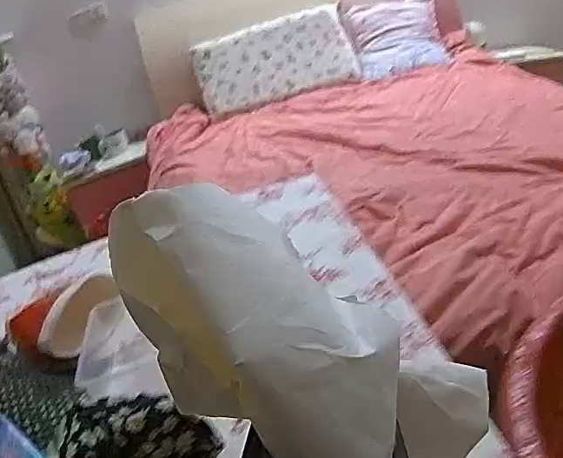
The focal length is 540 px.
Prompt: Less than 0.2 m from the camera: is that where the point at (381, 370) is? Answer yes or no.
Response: yes

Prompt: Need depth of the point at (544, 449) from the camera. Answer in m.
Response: It's 0.211 m away.

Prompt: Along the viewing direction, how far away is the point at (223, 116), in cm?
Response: Around 215.4 cm.

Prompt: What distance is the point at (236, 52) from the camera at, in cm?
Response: 217.8 cm from the camera.

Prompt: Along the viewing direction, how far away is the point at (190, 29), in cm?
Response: The camera is 223.9 cm from the point at (190, 29).

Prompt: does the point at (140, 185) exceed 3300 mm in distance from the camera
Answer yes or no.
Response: no

